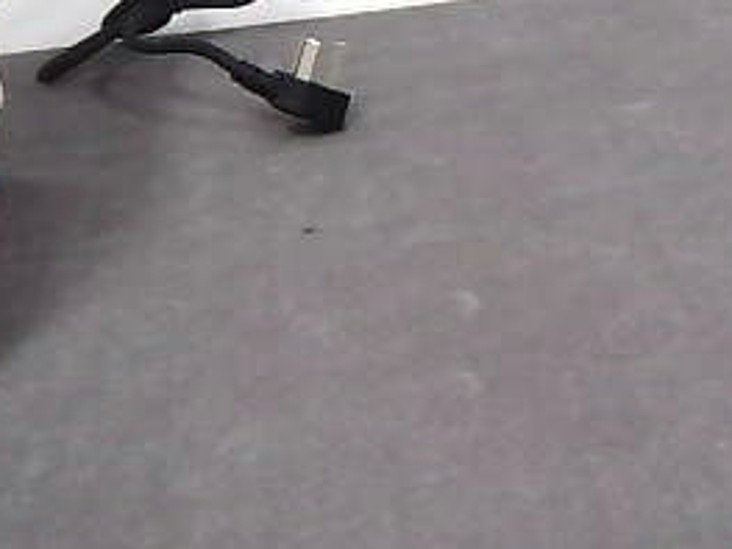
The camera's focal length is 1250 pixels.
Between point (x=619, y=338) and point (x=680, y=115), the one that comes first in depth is point (x=619, y=338).
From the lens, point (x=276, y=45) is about 71.3 centimeters away.
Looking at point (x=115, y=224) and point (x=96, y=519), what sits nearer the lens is point (x=96, y=519).
